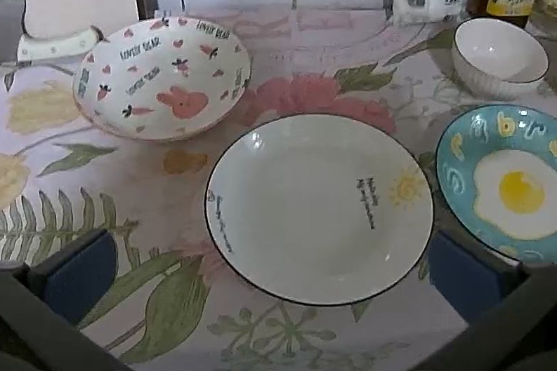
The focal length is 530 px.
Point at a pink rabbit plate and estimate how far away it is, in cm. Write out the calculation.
Position in the image: (166, 79)
Endpoints: (74, 93), (250, 66)
Apparent span = √((250 - 74)² + (93 - 66)²) = 178 px
True span ≈ 19.8 cm
Depth = focal length × true span / apparent span = 530 × 19.8 / 178 = 59.0 cm
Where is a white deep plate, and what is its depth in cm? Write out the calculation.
Position in the image: (318, 209)
Endpoints: (205, 210), (433, 210)
Apparent span = 433 - 205 = 228 px
True span ≈ 20.5 cm
Depth = focal length × true span / apparent span = 530 × 20.5 / 228 = 47.7 cm
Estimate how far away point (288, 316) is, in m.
0.42
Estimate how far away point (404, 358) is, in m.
0.39
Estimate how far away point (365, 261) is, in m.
0.44
